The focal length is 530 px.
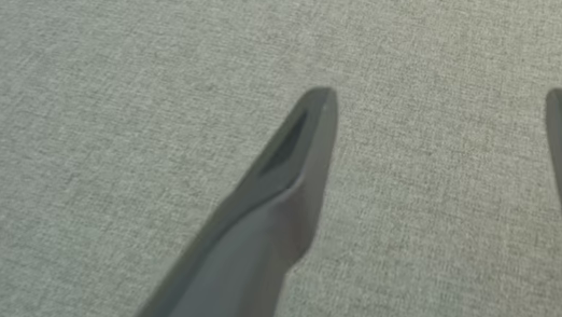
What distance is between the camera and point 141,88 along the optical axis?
0.708ft

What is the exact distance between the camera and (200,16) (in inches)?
9.11

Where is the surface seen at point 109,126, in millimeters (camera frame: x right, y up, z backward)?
(-59, 12, -210)

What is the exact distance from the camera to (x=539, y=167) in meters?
0.172

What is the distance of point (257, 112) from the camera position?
0.202 m

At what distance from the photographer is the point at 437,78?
0.196 meters

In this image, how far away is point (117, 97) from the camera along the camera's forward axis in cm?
21.6

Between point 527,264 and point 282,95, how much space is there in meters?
0.105

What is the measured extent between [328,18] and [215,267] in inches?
6.36

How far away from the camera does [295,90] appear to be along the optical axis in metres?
0.204

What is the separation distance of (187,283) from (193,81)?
0.146 m

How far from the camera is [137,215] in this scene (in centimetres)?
19.1

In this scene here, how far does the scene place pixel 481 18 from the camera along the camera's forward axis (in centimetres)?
20.9

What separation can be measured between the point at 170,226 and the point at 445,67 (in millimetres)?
112

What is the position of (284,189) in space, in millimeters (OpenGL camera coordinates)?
(1, -5, -89)

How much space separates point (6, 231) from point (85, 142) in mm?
35

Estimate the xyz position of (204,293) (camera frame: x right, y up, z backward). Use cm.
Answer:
(-0.9, -1.7, -7.6)

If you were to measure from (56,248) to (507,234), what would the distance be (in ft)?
0.466
